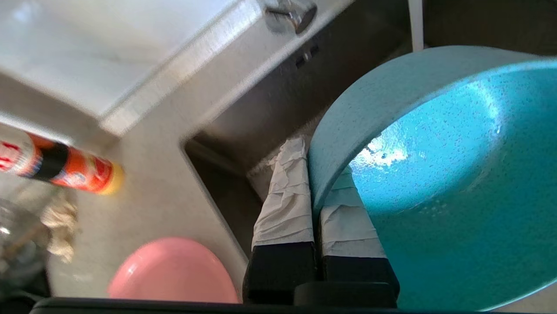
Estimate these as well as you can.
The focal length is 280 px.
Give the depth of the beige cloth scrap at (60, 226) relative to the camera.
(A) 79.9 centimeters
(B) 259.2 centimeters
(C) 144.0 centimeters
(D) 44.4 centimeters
D

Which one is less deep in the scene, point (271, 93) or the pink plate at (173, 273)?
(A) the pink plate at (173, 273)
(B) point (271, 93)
A

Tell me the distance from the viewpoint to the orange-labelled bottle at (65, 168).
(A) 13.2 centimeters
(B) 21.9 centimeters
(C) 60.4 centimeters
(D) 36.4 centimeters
D

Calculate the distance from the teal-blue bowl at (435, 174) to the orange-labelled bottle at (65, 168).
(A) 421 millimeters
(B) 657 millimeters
A

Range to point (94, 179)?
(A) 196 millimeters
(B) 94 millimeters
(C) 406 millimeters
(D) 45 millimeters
C

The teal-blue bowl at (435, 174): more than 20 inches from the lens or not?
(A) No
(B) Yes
A

